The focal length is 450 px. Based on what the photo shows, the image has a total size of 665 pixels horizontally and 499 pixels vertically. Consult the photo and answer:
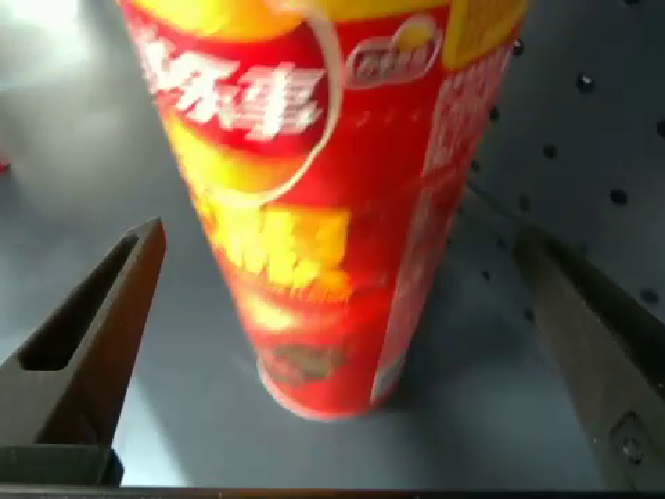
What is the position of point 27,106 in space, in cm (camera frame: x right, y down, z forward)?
(-24.9, -11.7, 35.2)

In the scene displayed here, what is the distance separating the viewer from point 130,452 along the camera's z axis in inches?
7.49

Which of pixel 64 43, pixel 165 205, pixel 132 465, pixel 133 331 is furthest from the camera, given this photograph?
pixel 64 43

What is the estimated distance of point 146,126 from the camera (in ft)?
1.09

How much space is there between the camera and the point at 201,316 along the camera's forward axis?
0.23m

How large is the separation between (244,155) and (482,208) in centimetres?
15.2

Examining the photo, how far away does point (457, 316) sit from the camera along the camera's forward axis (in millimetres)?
234

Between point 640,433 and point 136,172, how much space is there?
0.30 m

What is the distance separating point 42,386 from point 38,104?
0.37 metres

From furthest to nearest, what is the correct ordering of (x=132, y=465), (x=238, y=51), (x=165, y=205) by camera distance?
1. (x=165, y=205)
2. (x=132, y=465)
3. (x=238, y=51)

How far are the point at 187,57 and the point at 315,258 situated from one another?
1.89 inches

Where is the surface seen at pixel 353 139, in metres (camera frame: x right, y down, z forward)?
(0.003, -0.018, 0.074)

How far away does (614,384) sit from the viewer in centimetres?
8.2

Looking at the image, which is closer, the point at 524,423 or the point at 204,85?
the point at 204,85

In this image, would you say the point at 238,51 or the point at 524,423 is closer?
the point at 238,51

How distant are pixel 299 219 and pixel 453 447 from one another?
0.506 ft

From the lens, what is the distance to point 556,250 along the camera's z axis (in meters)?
0.10

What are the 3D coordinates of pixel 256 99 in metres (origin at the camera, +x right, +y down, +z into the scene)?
(-0.012, -0.023, 0.068)

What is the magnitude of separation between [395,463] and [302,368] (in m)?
0.08

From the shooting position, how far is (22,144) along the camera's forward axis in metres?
0.32

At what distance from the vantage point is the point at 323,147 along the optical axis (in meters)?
0.07

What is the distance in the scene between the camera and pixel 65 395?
2.70 inches
